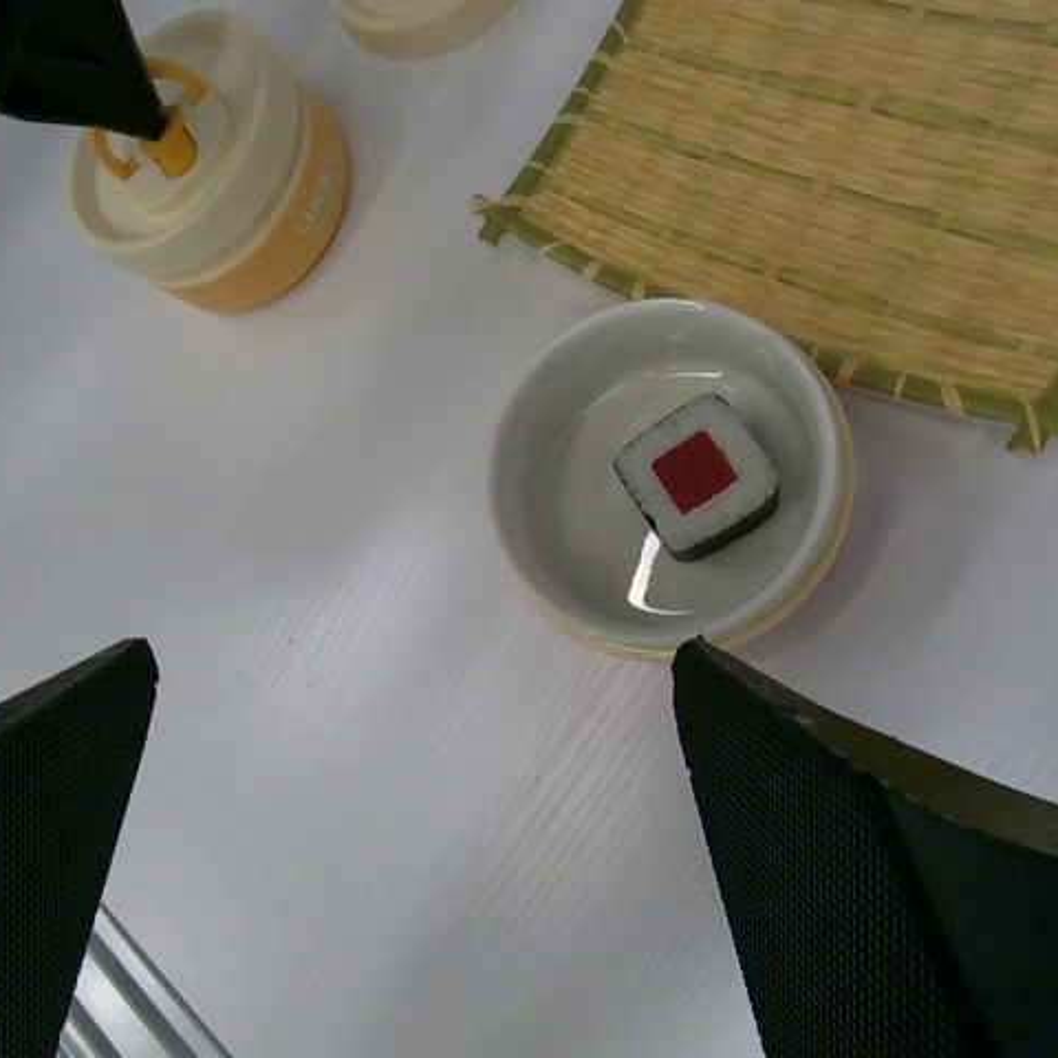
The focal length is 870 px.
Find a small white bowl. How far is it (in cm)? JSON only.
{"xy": [589, 560], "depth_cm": 31.1}
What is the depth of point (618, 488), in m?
0.312
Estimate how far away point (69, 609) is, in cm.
43.7
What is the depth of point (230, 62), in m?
0.355
